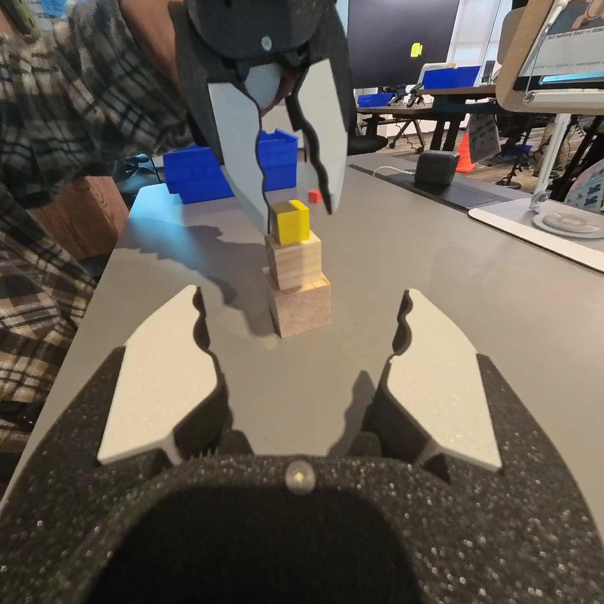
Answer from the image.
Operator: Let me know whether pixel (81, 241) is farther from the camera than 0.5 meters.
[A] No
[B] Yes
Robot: [B] Yes
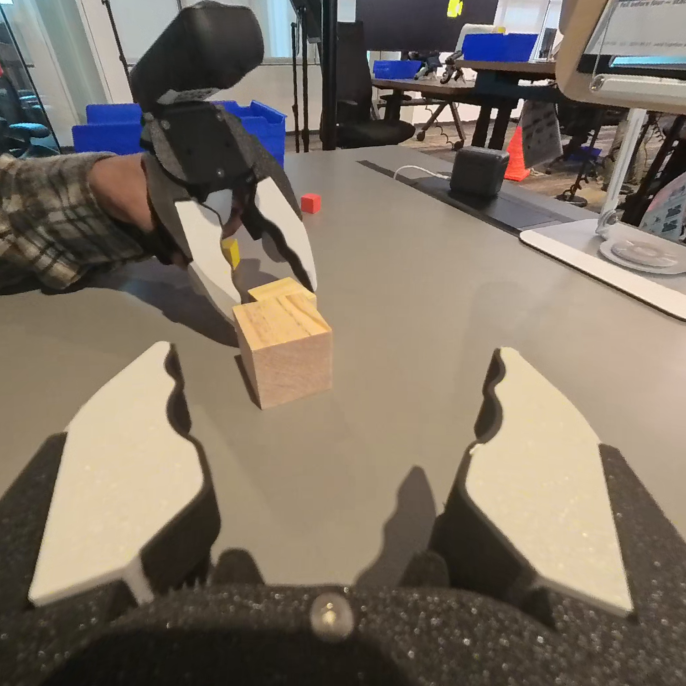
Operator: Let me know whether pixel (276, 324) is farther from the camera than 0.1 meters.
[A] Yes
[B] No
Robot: [A] Yes
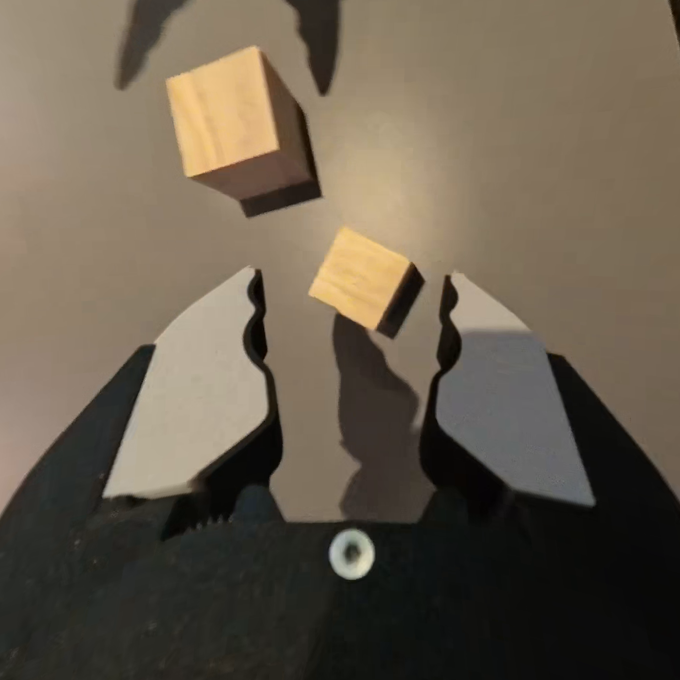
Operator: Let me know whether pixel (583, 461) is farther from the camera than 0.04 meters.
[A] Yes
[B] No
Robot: [A] Yes
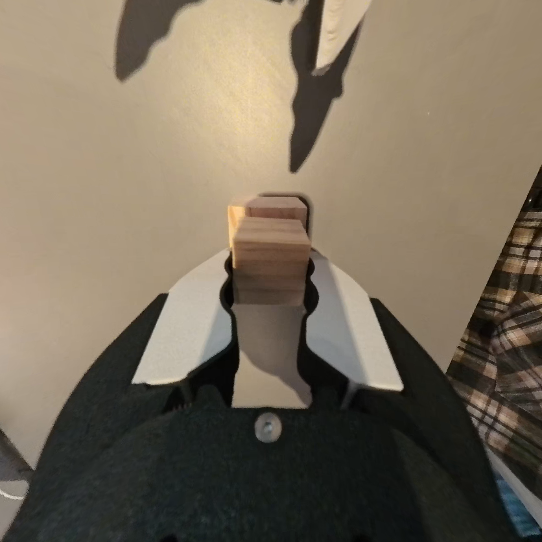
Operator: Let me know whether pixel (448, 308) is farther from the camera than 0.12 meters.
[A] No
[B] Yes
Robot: [B] Yes
